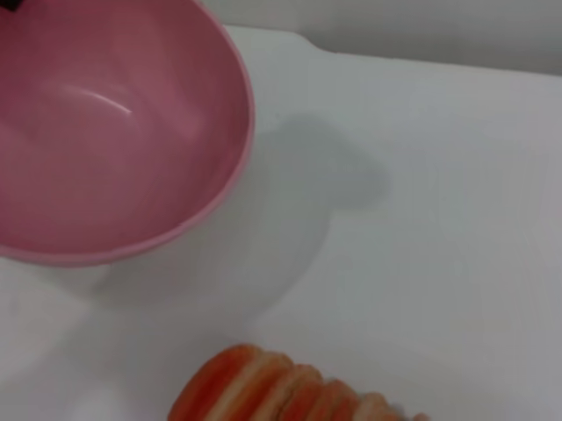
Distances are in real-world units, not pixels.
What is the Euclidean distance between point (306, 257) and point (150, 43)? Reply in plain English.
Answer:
Around 15.5 cm, point to point.
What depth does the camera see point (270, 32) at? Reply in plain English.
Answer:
47.7 cm or so.
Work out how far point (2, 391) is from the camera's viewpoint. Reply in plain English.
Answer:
Close to 28.8 cm.
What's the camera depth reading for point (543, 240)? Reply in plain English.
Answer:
Roughly 31.0 cm.
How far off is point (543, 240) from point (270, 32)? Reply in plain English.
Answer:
Straight line: 29.3 cm.
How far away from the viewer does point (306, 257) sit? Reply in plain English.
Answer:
It's roughly 32.4 cm from the lens.
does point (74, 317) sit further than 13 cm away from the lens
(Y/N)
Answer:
Y
